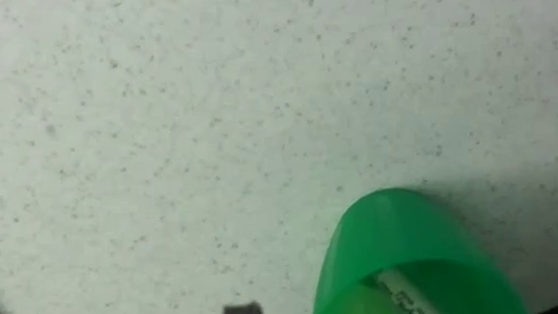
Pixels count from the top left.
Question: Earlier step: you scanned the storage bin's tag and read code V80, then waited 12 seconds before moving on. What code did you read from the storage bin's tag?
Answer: The code on the storage bin's tag was V80.

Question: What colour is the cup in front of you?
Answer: Green

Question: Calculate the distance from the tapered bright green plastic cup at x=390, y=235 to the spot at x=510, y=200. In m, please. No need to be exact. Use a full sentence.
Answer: The tapered bright green plastic cup at x=390, y=235 and the spot at x=510, y=200 sit about 0.08 m from each other.

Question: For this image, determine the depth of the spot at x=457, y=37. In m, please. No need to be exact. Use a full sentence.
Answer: The spot at x=457, y=37 lies at roughly 0.29 m from the camera.

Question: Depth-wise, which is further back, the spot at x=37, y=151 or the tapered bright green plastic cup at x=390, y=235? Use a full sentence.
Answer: When the spot at x=37, y=151 and the tapered bright green plastic cup at x=390, y=235 are compared by camera distance, the farther is the spot at x=37, y=151.

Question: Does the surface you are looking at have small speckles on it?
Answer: Yes, it does

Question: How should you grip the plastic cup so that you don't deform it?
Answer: Gently, with light even pressure

